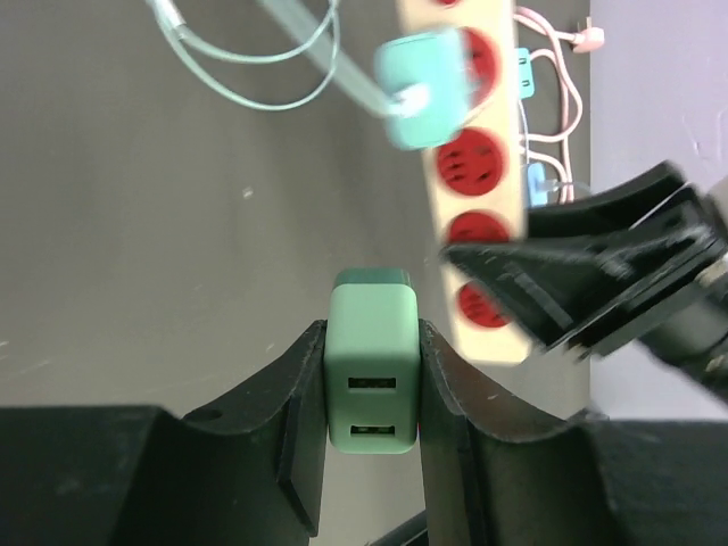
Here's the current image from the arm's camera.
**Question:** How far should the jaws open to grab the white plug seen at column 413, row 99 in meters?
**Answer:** 0.011 m

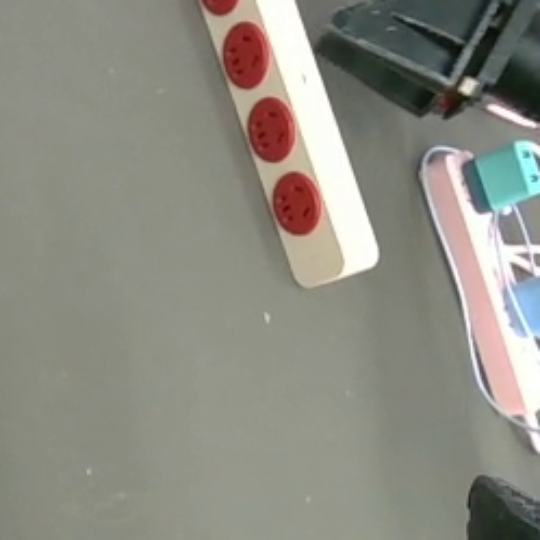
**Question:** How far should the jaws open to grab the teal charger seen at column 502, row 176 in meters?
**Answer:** 0.052 m

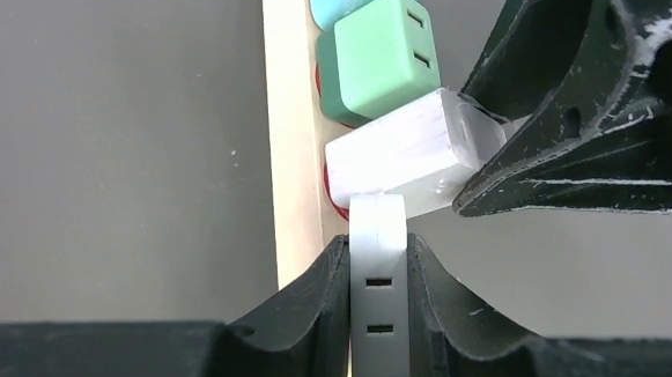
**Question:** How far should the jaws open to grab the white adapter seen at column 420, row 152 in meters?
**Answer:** 0.042 m

